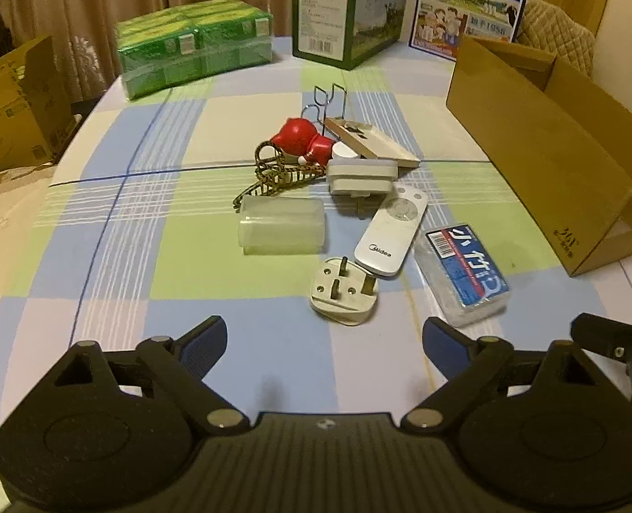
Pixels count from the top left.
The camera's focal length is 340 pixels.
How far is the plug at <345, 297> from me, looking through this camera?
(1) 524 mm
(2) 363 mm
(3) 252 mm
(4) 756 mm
3
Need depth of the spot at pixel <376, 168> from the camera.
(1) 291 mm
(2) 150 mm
1
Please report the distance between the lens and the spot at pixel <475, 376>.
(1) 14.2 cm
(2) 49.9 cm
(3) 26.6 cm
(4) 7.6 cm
4
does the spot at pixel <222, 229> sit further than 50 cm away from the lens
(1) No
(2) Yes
1
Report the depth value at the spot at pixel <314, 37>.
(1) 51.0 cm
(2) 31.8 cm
1
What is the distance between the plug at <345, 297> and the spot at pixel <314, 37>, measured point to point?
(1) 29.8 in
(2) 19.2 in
2
